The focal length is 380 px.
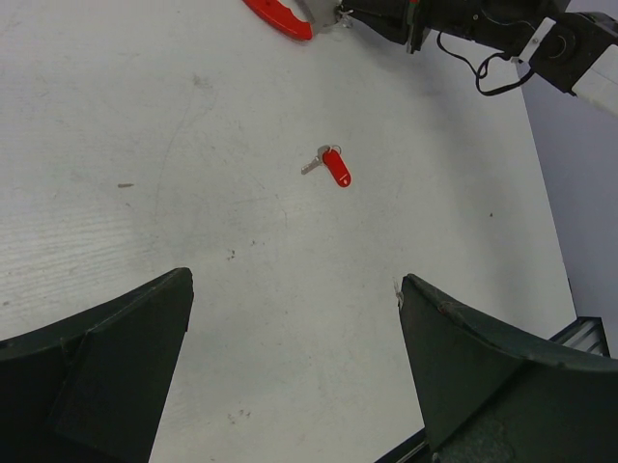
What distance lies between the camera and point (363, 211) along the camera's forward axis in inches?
18.25

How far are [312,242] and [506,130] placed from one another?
460 mm

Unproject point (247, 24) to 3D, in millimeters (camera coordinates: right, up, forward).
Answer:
(-65, 231, 411)

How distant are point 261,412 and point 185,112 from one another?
0.977 ft

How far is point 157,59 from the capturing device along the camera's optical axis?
35.5cm

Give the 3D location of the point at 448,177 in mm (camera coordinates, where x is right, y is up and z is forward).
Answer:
(208, 87, 557)

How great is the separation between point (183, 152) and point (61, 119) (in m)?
0.100

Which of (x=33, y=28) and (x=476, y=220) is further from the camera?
(x=476, y=220)

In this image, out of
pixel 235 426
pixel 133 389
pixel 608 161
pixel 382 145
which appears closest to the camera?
pixel 133 389

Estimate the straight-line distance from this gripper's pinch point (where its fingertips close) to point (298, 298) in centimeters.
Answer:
25.7

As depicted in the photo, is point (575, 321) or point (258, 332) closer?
point (258, 332)

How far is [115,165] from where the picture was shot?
1.066 feet

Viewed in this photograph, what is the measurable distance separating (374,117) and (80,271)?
14.85 inches

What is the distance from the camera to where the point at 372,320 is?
44.9 centimetres

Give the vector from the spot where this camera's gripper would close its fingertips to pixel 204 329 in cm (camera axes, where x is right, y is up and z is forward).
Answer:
(-8.9, -6.8, 19.7)

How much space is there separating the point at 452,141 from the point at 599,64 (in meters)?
0.229

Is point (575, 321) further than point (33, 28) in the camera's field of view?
Yes

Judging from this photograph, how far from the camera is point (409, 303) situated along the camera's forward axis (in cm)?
13.4

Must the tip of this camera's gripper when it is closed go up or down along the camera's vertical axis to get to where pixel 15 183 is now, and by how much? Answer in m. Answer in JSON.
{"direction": "up", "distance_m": 0.057}

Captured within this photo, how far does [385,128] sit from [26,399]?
494 mm

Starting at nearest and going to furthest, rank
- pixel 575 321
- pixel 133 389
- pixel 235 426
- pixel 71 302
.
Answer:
pixel 133 389, pixel 71 302, pixel 235 426, pixel 575 321

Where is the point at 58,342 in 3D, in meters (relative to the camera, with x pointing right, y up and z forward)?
(-0.050, -0.022, 0.076)

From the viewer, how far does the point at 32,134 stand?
0.296 m

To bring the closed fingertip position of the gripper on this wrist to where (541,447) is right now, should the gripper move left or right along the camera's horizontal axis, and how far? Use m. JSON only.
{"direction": "right", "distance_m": 0.043}

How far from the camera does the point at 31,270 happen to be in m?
0.285

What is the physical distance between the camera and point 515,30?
390mm

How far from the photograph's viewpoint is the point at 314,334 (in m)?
0.406
